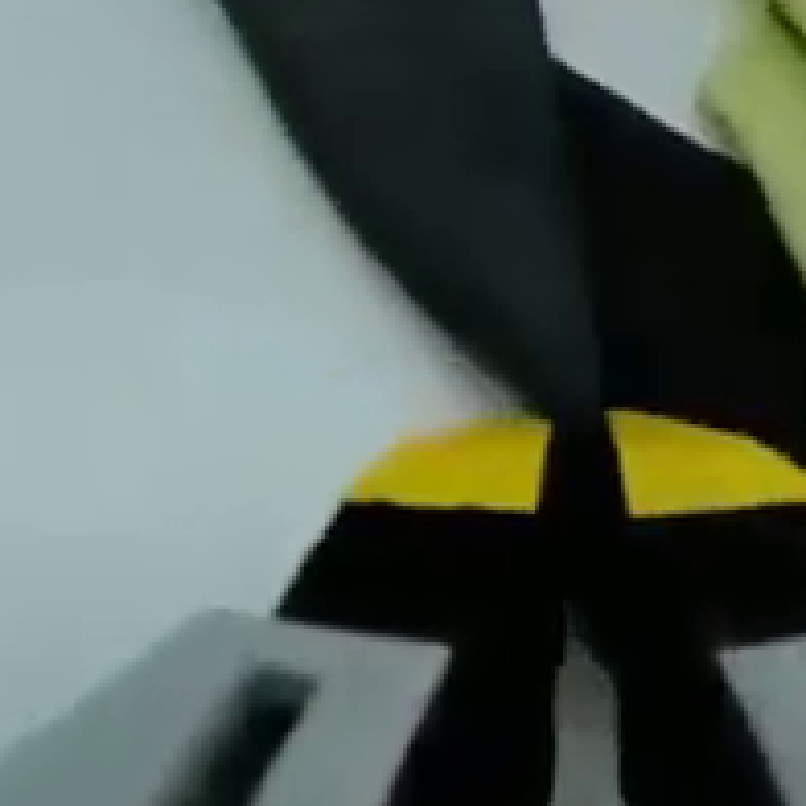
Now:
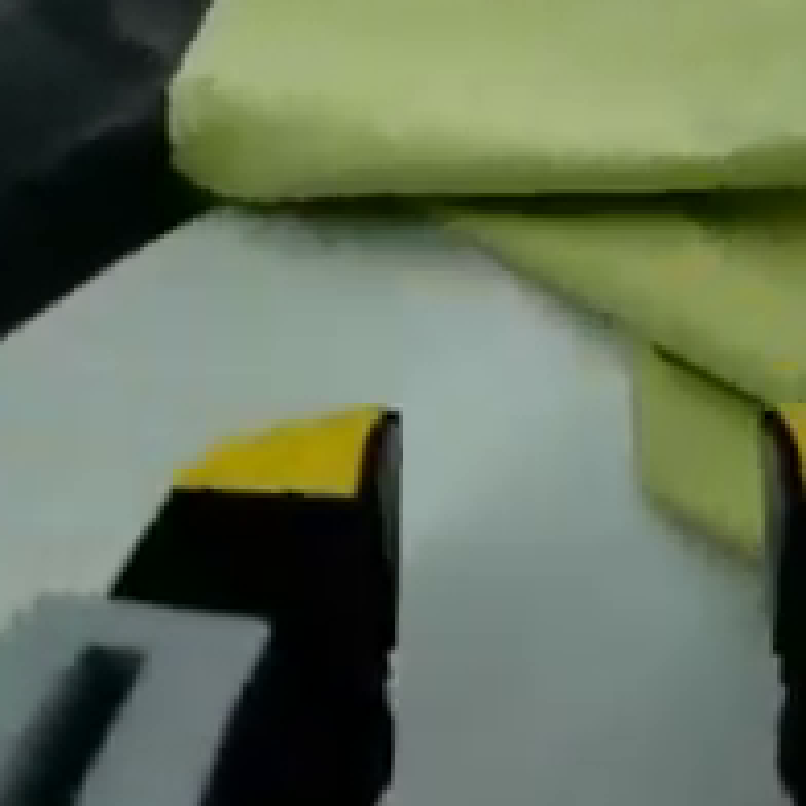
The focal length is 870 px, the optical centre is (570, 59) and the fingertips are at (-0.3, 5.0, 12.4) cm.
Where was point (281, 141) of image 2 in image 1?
out of view
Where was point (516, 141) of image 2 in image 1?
out of view
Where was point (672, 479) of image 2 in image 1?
[722, 91]
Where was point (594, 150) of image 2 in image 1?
out of view
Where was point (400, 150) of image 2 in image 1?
out of view
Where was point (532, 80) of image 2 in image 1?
out of view
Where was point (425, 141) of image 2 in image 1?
out of view
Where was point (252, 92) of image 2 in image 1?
out of view
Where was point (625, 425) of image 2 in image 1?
[712, 40]
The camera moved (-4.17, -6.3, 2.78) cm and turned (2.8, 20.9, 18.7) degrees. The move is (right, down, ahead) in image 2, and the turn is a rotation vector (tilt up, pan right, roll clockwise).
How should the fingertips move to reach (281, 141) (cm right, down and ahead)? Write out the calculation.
In image 1: out of view, so can't triangulate
Depth: about 18.9 cm
Right of the camera: about -6.6 cm
Down from the camera: about 1.9 cm
From the fingertips = (right, down, depth) - fingertips = (-6.6, 1.9, 18.9) - (-0.3, 5.0, 12.4) = (-6.3, -3.1, 6.5) cm
Is that point where the fingertips would close? no
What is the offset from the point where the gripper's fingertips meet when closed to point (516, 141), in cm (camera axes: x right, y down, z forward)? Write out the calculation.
In image 1: out of view, so can't triangulate
Depth: about 19.5 cm
Right of the camera = (x - centre x) * depth / focal length = (516 - 570) * 19.5 / 870 = -1.2 cm
Down from the camera = (y - centre y) * depth / focal length = (141 - 59) * 19.5 / 870 = 1.8 cm
From the fingertips = (right, down, depth) - fingertips = (-1.2, 1.8, 19.5) - (-0.3, 5.0, 12.4) = (-0.9, -3.2, 7.1) cm
Is that point where the fingertips would close? no
